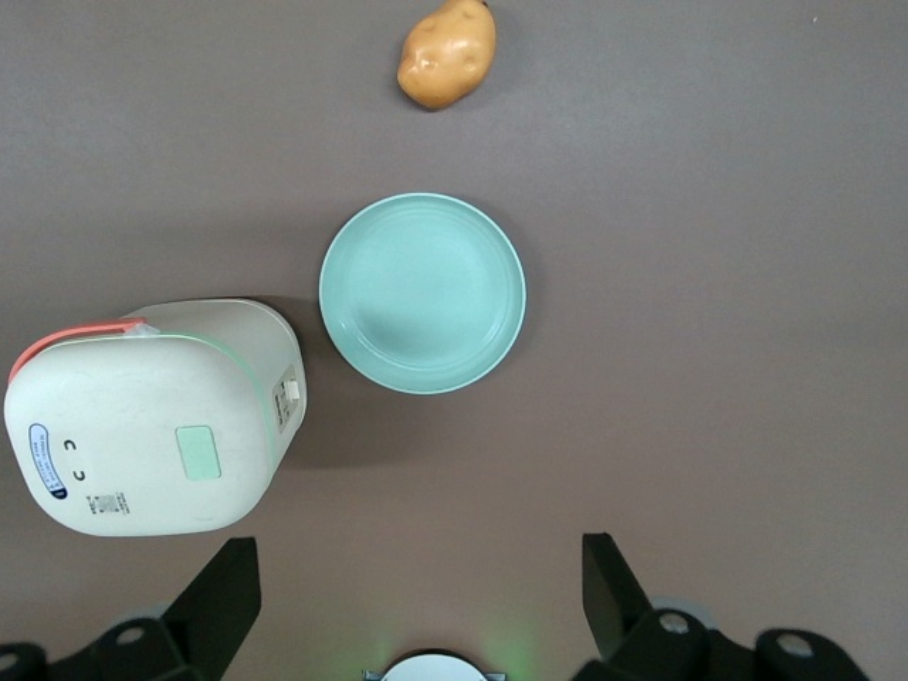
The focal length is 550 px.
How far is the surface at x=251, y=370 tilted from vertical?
0°.

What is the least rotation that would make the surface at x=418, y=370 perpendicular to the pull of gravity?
27°.

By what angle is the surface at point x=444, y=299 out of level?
0°.

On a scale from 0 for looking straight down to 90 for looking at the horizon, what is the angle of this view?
18°.

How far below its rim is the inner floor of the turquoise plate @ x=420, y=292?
17mm.

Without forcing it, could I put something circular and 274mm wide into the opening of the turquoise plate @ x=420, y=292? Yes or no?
No.

